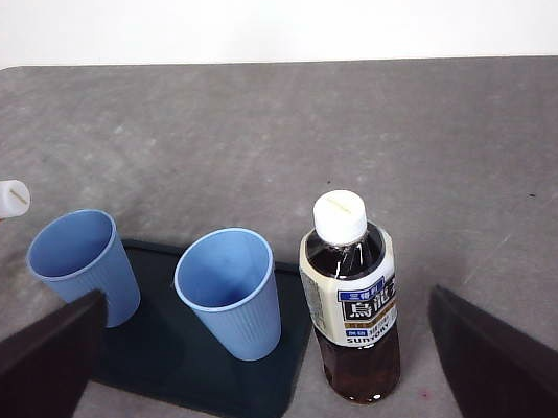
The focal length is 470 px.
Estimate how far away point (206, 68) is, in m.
0.844
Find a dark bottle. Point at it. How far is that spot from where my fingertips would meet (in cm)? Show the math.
Where the fingertips would meet: pixel (271, 302), depth ≈ 12.3 cm
Dark bottle: pixel (346, 256), depth ≈ 28.4 cm
Forward = object depth − fingertip depth = 28.4 − 12.3 = 16.1 cm
Right of the fingertips ≈ 4.7 cm
Down from the fingertips ≈ 1.1 cm
Straight-line distance = √(forward² + right² + down²) = √(16.1² + 4.7² + 1.1²) = 16.8 cm
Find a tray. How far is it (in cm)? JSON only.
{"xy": [160, 355], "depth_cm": 45.4}
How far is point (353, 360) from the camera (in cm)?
34.6
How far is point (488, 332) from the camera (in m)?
0.095
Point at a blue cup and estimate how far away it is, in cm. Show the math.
Pixel: (76, 254)
Edges: (47, 224), (139, 302)
Size in pixels = √((139 − 47)² + (302 − 224)²) = 121 px
True size ≈ 12.0 cm
Depth = focal length × true size ÷ size in pixels = 470 × 12.0 ÷ 121 = 46.6 cm
